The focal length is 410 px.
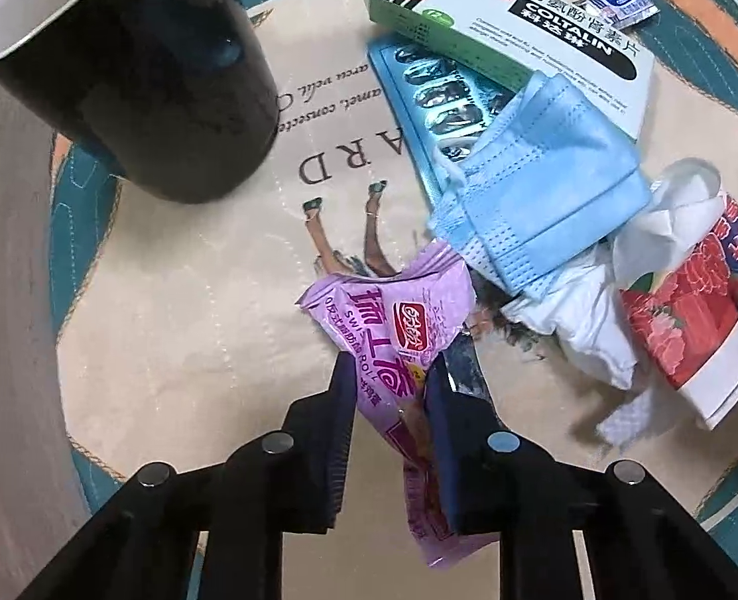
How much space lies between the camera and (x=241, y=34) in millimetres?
114

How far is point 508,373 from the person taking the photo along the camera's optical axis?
14.5cm

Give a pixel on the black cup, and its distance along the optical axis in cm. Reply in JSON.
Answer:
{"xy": [131, 41], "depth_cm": 7.5}

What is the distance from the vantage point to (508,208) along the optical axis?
0.125m

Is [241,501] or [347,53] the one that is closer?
[241,501]

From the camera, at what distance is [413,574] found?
0.138 meters

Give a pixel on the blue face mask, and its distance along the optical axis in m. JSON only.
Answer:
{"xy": [542, 180], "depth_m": 0.120}

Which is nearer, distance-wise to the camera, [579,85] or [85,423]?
[579,85]

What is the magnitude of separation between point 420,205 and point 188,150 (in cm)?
9.1

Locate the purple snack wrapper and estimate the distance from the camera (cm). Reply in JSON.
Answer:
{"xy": [396, 326], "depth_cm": 11.5}

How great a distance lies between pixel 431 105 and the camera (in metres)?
0.155

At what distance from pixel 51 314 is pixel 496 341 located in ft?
0.704

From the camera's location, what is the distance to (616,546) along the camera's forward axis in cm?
5.3

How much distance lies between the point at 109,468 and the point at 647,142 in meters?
0.299

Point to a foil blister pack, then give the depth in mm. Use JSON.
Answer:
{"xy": [436, 101], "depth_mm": 155}

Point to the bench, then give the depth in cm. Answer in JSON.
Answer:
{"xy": [184, 313], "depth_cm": 15.8}

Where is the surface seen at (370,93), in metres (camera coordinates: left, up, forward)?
(0.000, 0.091, 0.164)

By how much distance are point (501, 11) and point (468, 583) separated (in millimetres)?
243

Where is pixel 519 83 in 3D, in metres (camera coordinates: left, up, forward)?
(-0.060, 0.087, 0.140)

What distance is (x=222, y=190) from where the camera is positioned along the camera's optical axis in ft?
0.528

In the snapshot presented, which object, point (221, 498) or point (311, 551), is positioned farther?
point (311, 551)

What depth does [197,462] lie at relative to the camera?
5.93 inches
